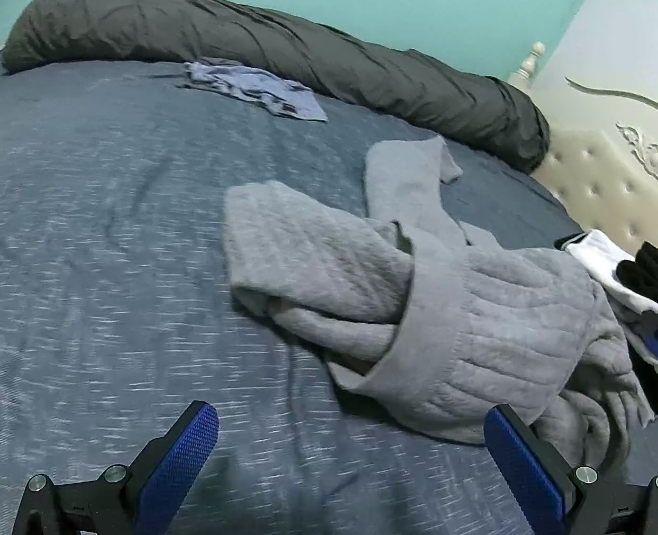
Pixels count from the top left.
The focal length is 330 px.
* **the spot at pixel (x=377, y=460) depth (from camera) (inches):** 6.9
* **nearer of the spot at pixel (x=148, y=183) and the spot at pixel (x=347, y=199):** spot at pixel (x=148, y=183)
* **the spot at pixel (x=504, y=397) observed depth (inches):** 6.9
